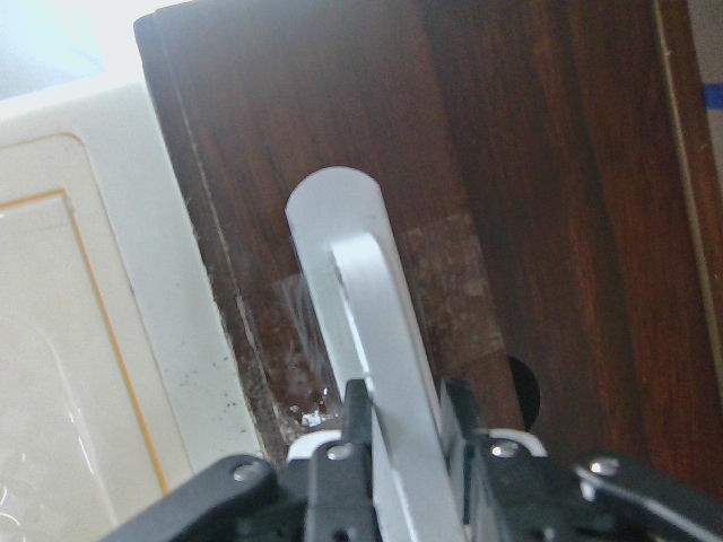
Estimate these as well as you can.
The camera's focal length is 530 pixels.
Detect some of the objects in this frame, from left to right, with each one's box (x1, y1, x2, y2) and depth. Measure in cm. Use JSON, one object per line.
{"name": "white panel door", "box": [0, 80, 260, 542], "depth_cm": 19.5}
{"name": "dark brown wooden panel", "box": [137, 0, 723, 496], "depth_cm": 20.1}

